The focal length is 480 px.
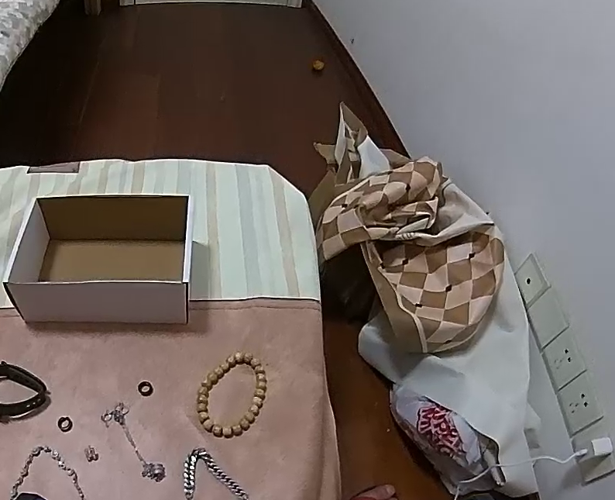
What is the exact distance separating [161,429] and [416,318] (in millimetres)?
533

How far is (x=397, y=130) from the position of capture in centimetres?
151.9

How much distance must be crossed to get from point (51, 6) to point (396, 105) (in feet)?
3.709

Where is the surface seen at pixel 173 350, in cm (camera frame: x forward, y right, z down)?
(45.4, -13.4, 9.8)

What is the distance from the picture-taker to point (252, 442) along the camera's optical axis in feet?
1.341

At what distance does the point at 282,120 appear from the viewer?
1.584 m

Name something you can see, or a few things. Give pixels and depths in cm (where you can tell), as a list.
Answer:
- cardboard box (104, 300): 43.2 cm
- bead bracelet (233, 394)
- thick chain (214, 490)
- black band (8, 391)

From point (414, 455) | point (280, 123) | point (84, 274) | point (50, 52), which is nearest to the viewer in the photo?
point (84, 274)

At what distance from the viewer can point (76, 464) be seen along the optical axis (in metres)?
0.357

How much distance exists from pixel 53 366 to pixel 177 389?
0.130 meters

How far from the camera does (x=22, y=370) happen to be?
38.6 cm

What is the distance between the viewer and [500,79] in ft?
3.204

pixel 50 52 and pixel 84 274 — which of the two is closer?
pixel 84 274

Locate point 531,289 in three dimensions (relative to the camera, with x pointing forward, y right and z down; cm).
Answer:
(89.4, 45.5, 5.9)

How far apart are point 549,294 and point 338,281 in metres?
0.434

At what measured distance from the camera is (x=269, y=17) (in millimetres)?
2237

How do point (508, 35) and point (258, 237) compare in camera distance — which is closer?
point (258, 237)

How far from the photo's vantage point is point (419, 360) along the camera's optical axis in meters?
0.879
